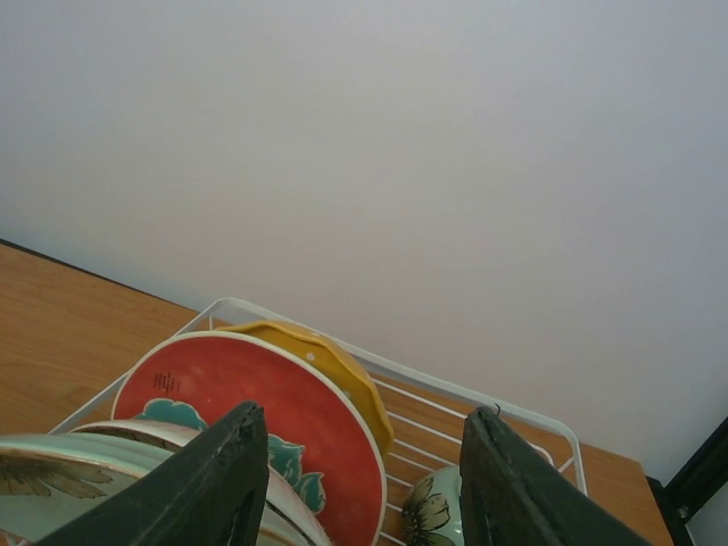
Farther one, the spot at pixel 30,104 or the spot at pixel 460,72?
The spot at pixel 30,104.
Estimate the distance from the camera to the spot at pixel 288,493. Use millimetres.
234 millimetres.
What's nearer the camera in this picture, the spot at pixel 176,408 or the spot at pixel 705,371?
The spot at pixel 176,408.
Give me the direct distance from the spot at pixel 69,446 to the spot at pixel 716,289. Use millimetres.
590 millimetres.
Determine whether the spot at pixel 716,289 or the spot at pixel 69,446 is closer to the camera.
The spot at pixel 69,446.
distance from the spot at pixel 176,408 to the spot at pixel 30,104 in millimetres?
532 millimetres.
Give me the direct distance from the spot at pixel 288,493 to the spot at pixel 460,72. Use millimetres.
414 millimetres.
